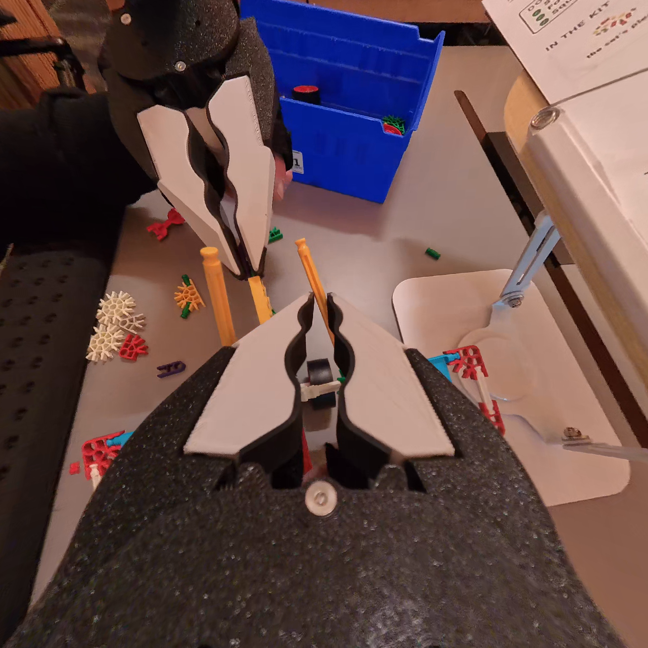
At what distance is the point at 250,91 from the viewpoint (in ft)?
0.472

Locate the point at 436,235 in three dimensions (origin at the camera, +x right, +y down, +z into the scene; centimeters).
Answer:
(14.1, -11.1, 34.1)

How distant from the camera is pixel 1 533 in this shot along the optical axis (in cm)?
19.0

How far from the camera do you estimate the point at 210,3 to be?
14.4 centimetres

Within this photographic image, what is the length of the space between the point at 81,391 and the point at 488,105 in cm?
69.7

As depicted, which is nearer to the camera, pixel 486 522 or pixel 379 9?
pixel 486 522

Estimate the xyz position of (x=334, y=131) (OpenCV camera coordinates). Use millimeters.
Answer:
(11, -203, 287)

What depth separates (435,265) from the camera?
0.322m

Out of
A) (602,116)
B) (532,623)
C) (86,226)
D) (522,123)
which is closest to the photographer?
(532,623)

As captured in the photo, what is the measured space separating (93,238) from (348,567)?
15.10 inches

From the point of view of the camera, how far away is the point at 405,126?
0.422 m

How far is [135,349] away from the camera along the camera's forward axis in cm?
26.1

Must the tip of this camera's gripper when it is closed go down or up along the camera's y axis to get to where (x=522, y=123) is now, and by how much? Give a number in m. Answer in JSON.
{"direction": "up", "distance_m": 0.112}

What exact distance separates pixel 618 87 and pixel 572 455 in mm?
264

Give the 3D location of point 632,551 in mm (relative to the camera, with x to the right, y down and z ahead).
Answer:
(242, 179, 213)

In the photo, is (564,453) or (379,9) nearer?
(564,453)

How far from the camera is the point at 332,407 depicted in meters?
0.250

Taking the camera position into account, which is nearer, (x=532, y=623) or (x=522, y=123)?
(x=532, y=623)

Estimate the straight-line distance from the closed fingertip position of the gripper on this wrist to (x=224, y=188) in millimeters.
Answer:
112

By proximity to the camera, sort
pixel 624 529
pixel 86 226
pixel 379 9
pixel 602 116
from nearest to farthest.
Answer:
pixel 602 116 → pixel 624 529 → pixel 86 226 → pixel 379 9

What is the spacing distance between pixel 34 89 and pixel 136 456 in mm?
743

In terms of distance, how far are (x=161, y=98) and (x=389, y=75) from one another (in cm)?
38.0

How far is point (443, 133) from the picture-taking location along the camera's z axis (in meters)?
0.425

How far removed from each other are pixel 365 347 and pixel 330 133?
0.288m

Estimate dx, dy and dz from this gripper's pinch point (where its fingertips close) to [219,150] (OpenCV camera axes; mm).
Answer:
(-67, -95, 20)

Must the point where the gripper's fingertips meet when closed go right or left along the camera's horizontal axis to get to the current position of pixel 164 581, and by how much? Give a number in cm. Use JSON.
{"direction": "left", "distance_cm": 2.5}

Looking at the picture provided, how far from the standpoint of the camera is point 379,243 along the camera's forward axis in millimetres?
332
